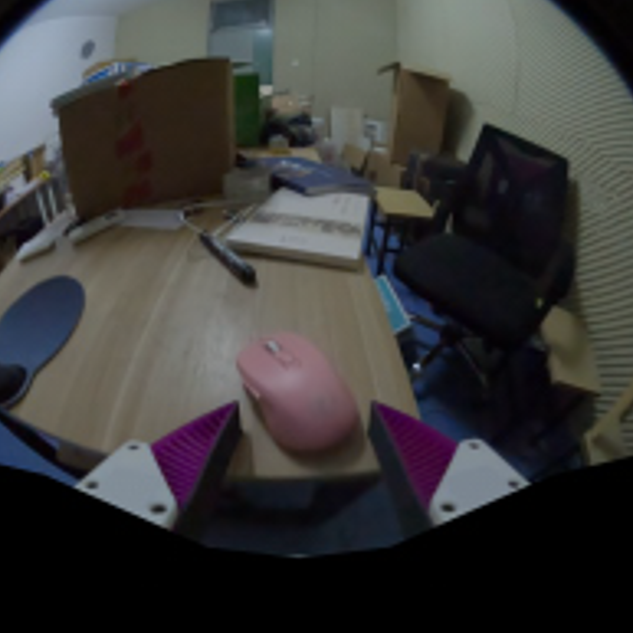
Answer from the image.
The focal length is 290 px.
What is the depth value of the large cardboard box @ <145, 129> (centimetres)? Roughly is fine. Use a full sentence. Answer 'missing' if you can't see it.
The distance between the lens and the large cardboard box @ <145, 129> is 41cm.
At what distance from the camera does the black office chair appear (centimetres)? Roughly is fine. Use a full sentence. Answer 'missing' if you can't see it.
From where the picture was taken, the black office chair is about 97cm away.
Estimate the distance from the camera to the spot at <93, 283>. I need it in centimetres. Roughly is fine. Use a full sentence.
The camera is separated from the spot at <93, 283> by 31cm.
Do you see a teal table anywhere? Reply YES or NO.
NO.
If you measured from the camera, would the spot at <162, 162> or the pink mouse be closer? Use a full sentence. Answer 'missing' if you can't see it.
Comparing how far the spot at <162, 162> and the pink mouse are from the camera, the nearer is the pink mouse.
Can the camera see the wooden table right now? Reply YES or NO.
YES.
